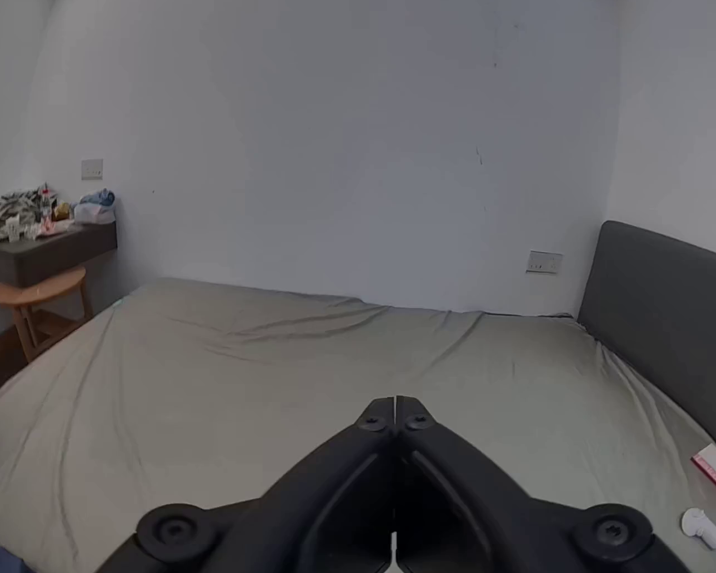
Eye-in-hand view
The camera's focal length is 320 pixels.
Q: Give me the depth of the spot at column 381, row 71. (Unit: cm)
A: 98.2
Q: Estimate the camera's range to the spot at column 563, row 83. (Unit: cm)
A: 92.9
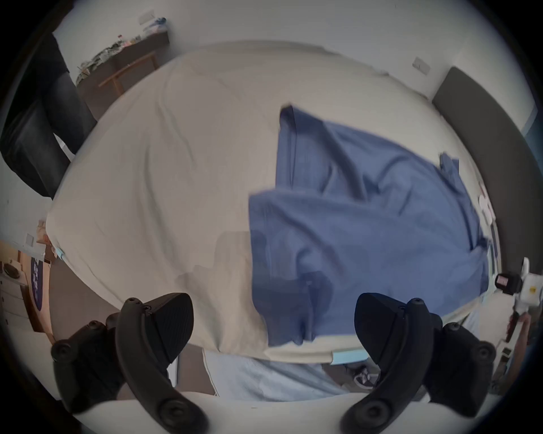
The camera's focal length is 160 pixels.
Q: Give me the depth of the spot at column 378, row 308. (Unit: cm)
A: 6.2
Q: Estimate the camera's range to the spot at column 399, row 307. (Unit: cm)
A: 5.2
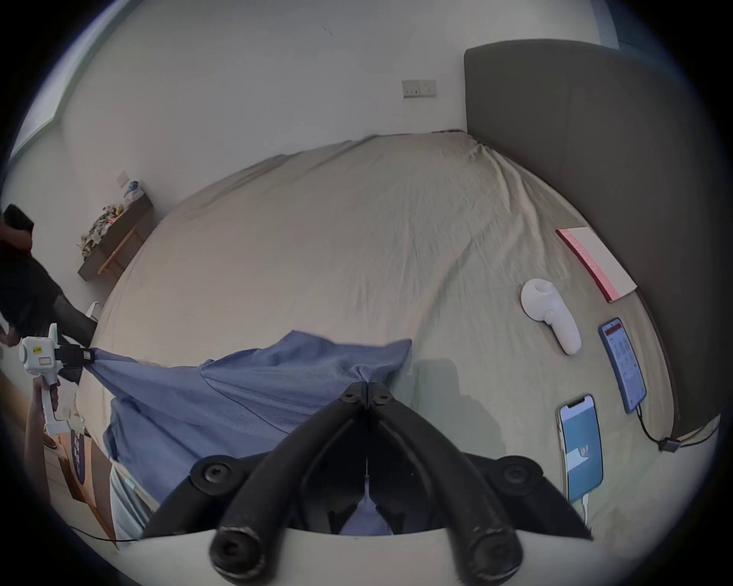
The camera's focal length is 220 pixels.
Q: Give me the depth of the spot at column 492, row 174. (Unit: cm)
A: 54.3
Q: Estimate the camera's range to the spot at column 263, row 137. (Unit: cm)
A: 91.3
